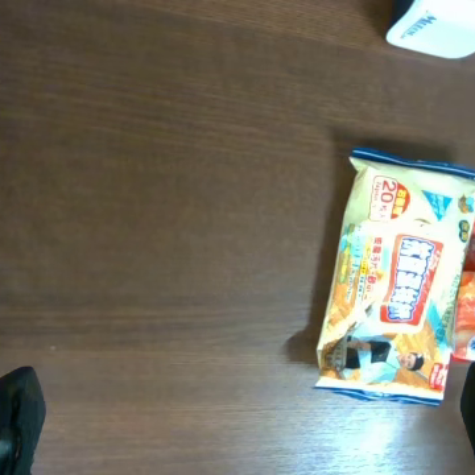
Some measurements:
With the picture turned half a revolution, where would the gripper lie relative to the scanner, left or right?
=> right
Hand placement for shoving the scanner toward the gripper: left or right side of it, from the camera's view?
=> right
